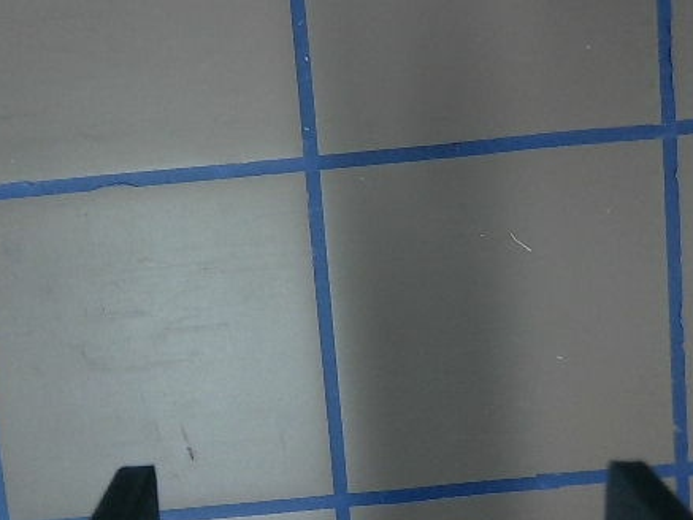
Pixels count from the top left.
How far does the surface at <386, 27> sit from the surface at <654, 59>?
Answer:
About 179 mm
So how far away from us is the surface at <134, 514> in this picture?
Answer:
About 130 mm
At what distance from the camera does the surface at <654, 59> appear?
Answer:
About 486 mm
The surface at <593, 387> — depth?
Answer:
About 521 mm
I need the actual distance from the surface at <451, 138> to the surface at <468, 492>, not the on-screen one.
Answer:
About 248 mm
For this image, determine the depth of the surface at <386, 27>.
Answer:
About 477 mm
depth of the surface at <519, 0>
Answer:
About 477 mm
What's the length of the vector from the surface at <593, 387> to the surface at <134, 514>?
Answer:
About 445 mm
